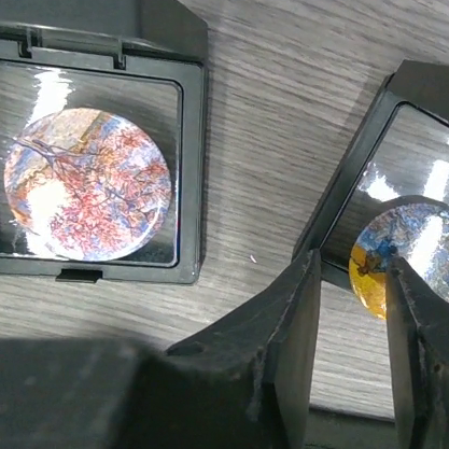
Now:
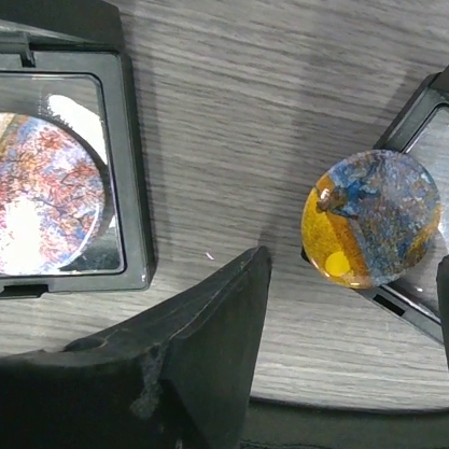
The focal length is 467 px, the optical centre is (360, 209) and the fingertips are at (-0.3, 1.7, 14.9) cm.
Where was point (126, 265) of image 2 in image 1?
[178, 260]
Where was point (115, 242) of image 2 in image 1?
[172, 238]
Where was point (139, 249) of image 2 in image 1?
[193, 247]
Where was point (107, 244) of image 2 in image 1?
[165, 240]
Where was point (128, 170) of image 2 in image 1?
[195, 173]
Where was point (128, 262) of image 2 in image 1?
[181, 257]
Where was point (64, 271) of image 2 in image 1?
[120, 261]
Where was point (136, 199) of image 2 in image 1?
[197, 201]
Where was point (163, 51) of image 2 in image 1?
[239, 66]
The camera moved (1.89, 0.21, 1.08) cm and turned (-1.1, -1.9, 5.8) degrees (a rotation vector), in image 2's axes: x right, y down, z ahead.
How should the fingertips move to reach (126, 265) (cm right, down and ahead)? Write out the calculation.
Match in image 1: (178, 260)
Lens distortion: small
Without the rotation = (178, 260) rotated by (1.1, 1.9, -5.8) degrees = (201, 267)
Shift in x = 201 - 126 = 75 px
Pixels from centre = 201 - 360 = -159 px
Depth = (focal length * move right - pixels from centre * move ahead) / shift = (467 * 1.89 - (-159) * 1.08) / 75 = (882.63 - (-171.72)) / 75 = 1054.35 / 75 = 14.1 cm
Right of the camera = (x - centre x) * depth / focal length = (126 - 360) * 14.1 / 467 = -7.1 cm
Down from the camera = (y - centre y) * depth / focal length = (265 - 209) * 14.1 / 467 = 1.7 cm
From the fingertips = (right, down, depth) - fingertips = (-7.1, 1.7, 14.1) - (-0.3, 1.7, 14.9) = (-6.8, 0.0, -0.8) cm
Between the fingers? no
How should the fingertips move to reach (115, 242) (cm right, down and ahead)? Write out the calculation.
Match in image 1: (172, 238)
Lens distortion: small
Without the rotation = (172, 238) rotated by (1.1, 1.9, -5.8) degrees = (193, 247)
Shift in x = 193 - 115 = 78 px
Pixels from centre = 193 - 360 = -167 px
Depth = (focal length * move right - pixels from centre * move ahead) / shift = (467 * 1.89 - (-167) * 1.08) / 78 = (882.63 - (-180.36)) / 78 = 1062.99 / 78 = 13.6 cm
Right of the camera = (x - centre x) * depth / focal length = (115 - 360) * 13.6 / 467 = -7.1 cm
Down from the camera = (y - centre y) * depth / focal length = (242 - 209) * 13.6 / 467 = 1.0 cm
From the fingertips = (right, down, depth) - fingertips = (-7.1, 1.0, 13.6) - (-0.3, 1.7, 14.9) = (-6.8, -0.7, -1.3) cm
Between the fingers? no
